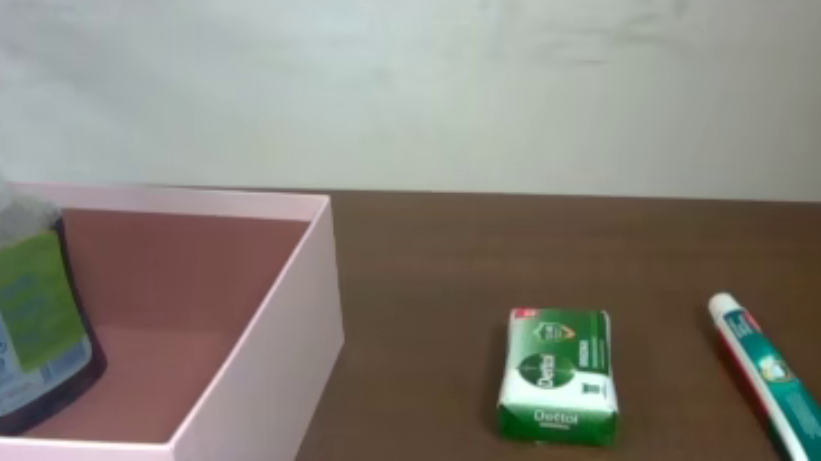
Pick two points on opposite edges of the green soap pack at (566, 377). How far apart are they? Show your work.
Real size: about 5.3 cm
Edge pixels: (504, 377), (611, 377)
Apparent size = 611 - 504 = 107 px
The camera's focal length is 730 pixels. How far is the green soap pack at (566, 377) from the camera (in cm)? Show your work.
Depth = focal length * real size / apparent size = 730 * 5.3 / 107 = 36.2 cm
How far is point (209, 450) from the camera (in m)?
0.237
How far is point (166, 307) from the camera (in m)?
0.421
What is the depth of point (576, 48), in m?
0.568
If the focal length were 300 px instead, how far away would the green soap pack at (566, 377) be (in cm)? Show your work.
Depth = focal length * real size / apparent size = 300 * 5.3 / 107 = 14.9 cm
